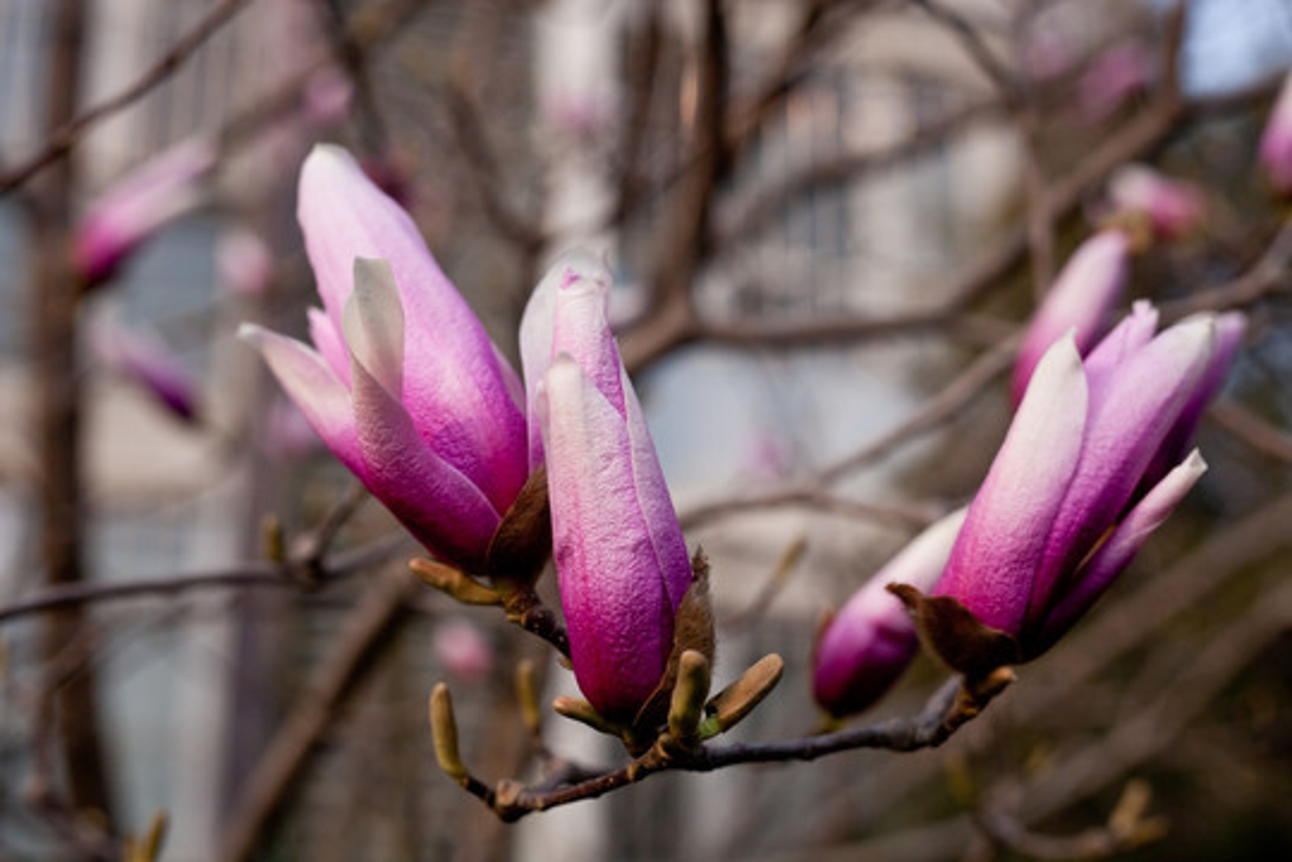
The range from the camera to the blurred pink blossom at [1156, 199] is 69.3 centimeters.
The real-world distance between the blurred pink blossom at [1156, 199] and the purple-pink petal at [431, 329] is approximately 45.4 centimeters.
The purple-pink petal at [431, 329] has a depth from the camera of 30.6 centimeters.
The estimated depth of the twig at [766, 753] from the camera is 31.3 centimeters.
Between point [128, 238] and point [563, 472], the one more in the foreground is point [563, 472].
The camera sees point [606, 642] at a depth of 29.2 centimeters.
